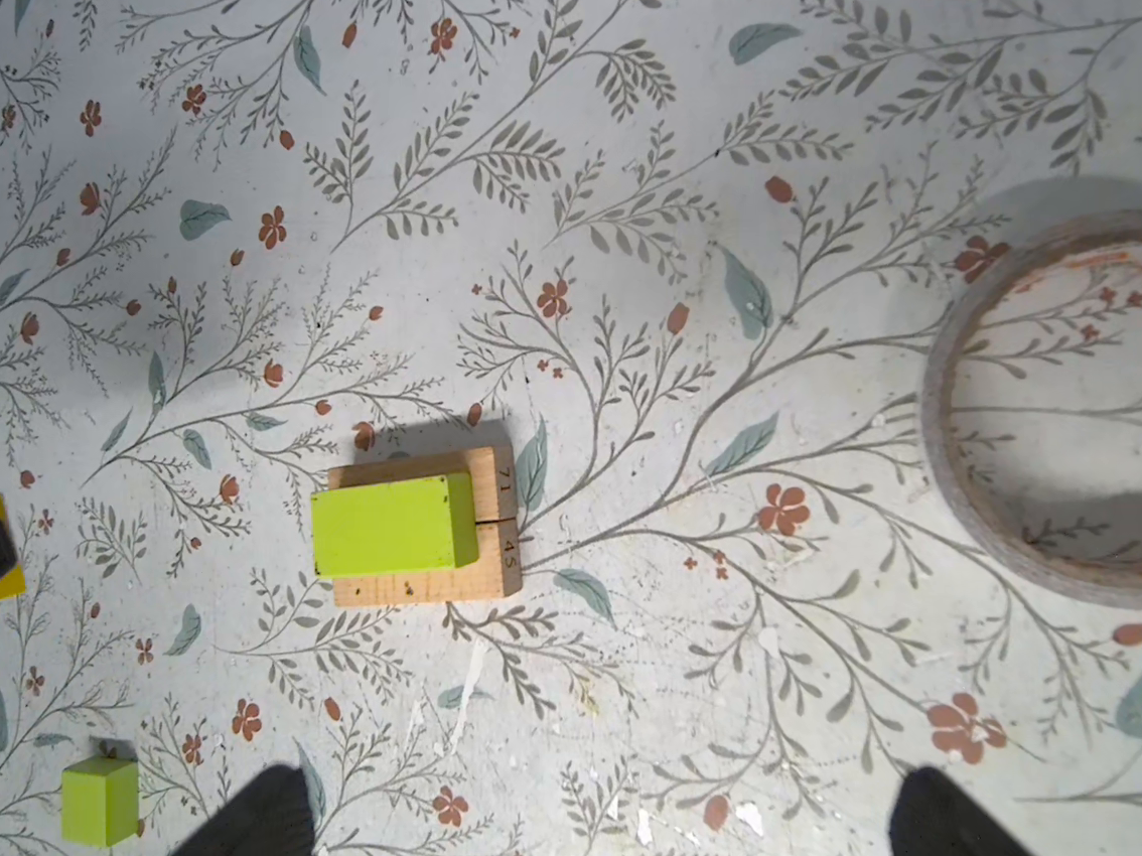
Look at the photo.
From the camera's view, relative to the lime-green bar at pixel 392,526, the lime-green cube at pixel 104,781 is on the left.
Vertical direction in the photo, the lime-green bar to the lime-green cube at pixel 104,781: down.
